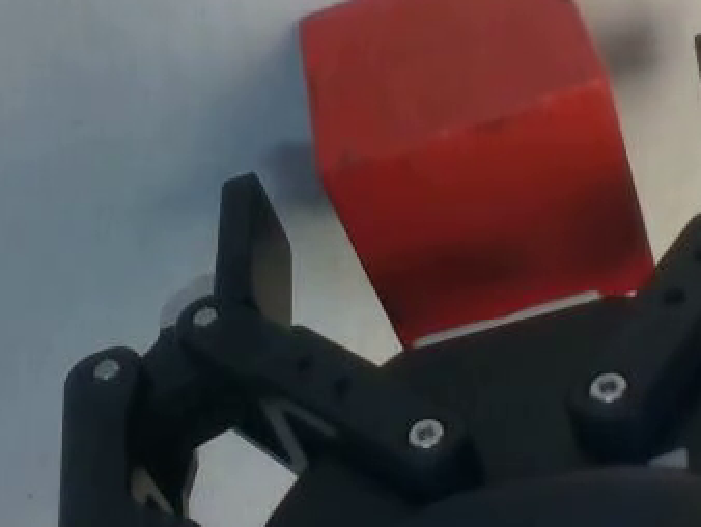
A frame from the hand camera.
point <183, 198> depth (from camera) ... 27.1 cm.
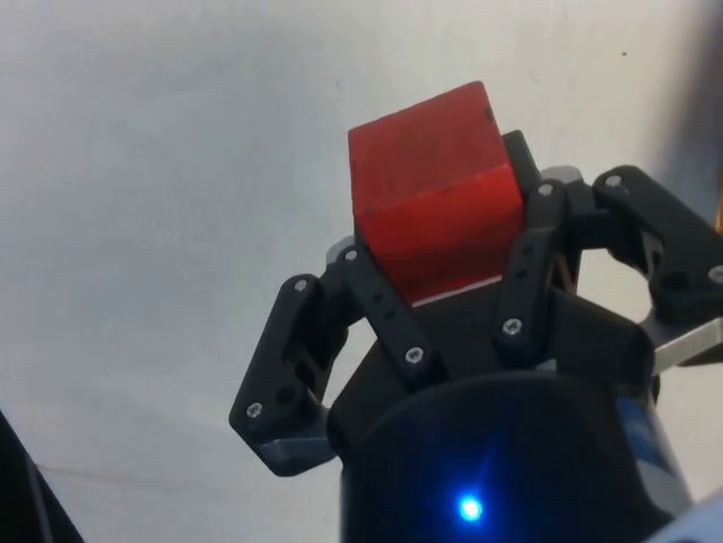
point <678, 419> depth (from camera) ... 61.4 cm.
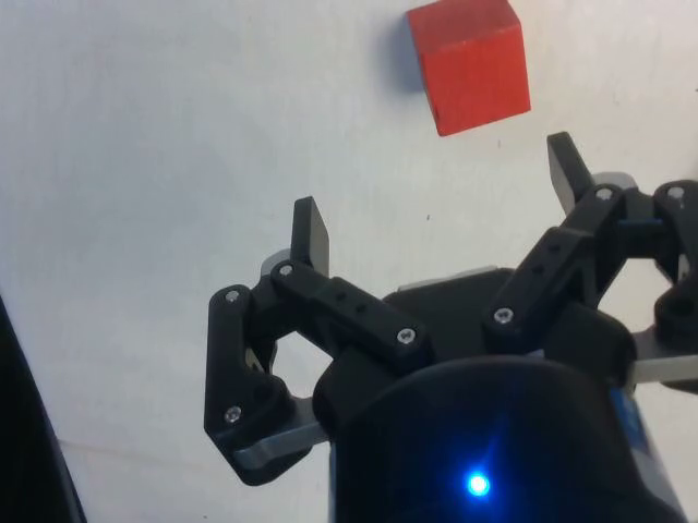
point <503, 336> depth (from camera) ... 13.0 cm.
